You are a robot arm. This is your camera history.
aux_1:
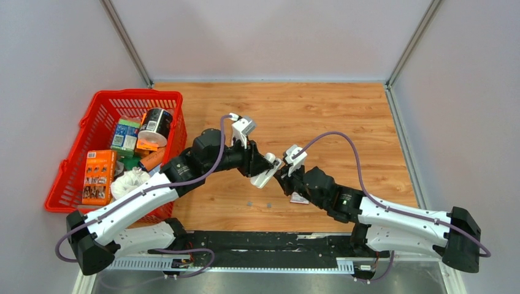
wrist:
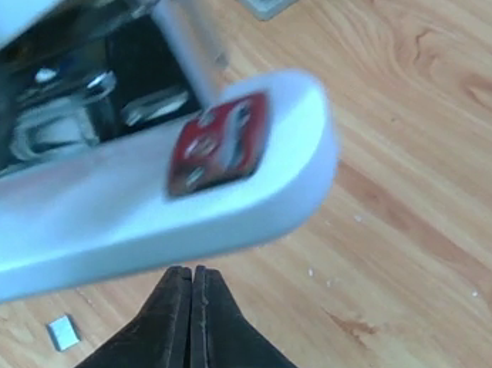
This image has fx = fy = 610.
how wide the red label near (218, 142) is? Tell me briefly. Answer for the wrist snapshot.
A grasp on the red label near (218, 142) requires a jaw opening of about 0.013m.

